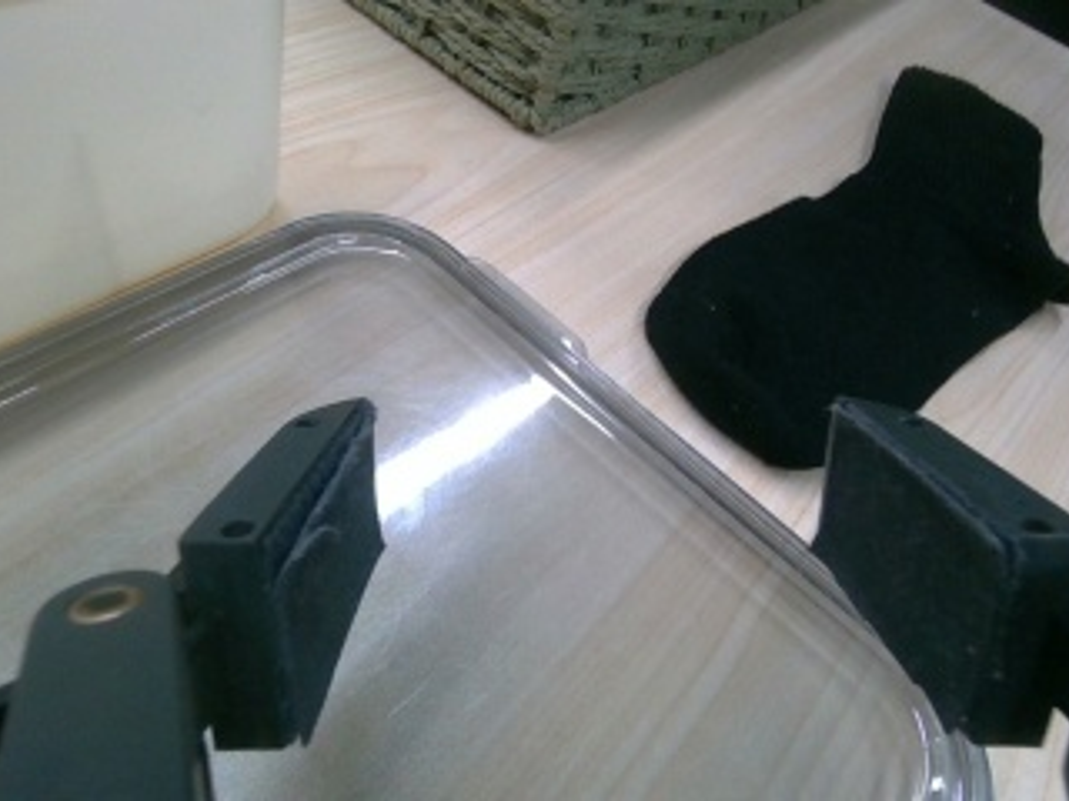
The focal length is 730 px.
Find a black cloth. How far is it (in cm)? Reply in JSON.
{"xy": [853, 292], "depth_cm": 23.5}
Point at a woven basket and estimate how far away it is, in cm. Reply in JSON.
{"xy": [552, 58], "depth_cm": 22.8}
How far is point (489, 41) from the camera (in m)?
0.241
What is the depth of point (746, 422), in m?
0.192
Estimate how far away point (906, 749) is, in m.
0.153
